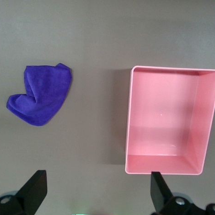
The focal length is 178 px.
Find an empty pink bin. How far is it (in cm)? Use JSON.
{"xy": [171, 119], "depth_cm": 59.4}
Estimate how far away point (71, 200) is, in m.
0.677
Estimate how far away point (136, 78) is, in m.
0.556
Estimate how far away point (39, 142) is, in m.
0.612
